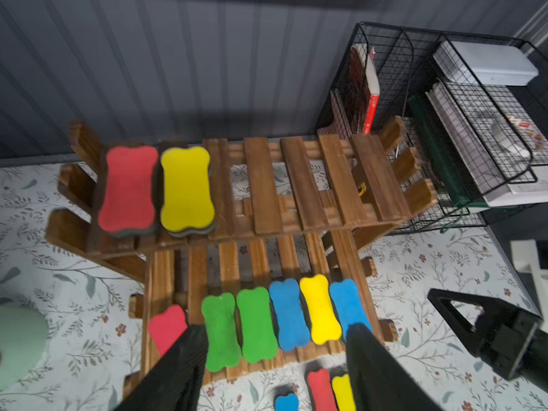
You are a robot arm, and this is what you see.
Of the surface at [51, 146] and the surface at [89, 135], the shallower in depth is the surface at [89, 135].
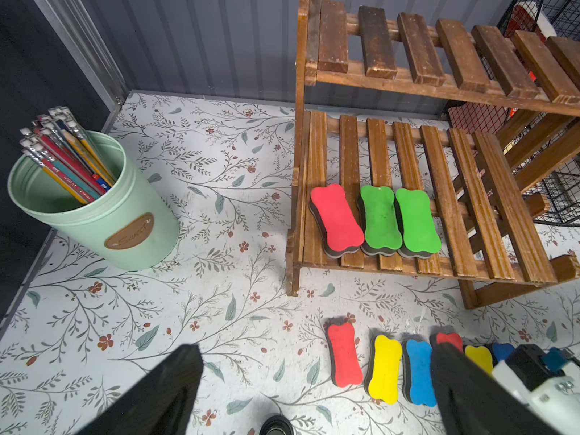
Of the surface at [280, 160] and the green tin at pixel [88, 226], the shallower in depth is the green tin at pixel [88, 226].
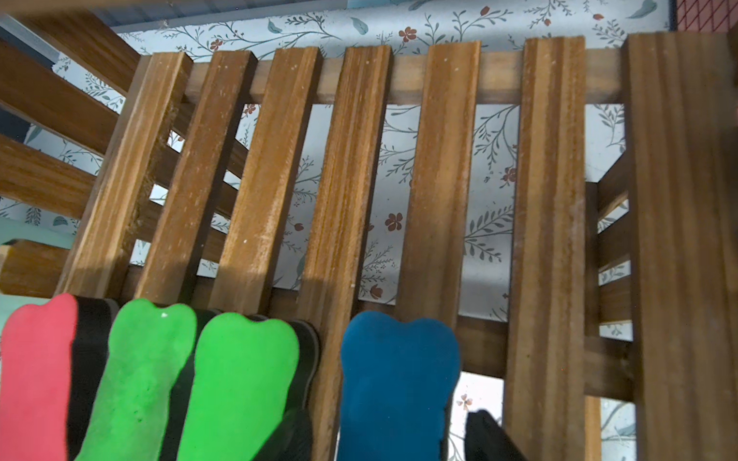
Of the surface at [12, 83] and the blue eraser at pixel [396, 383], the shallower in depth is the blue eraser at pixel [396, 383].
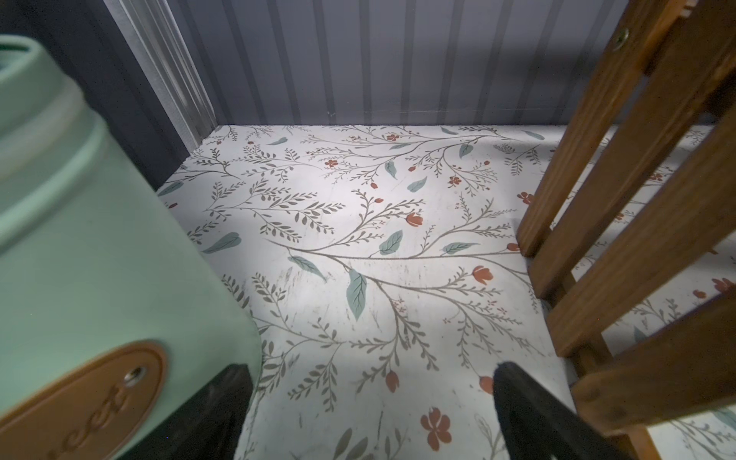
Of the surface at [328, 82] and the green pencil cup at pixel [100, 238], the shallower in depth is the green pencil cup at pixel [100, 238].
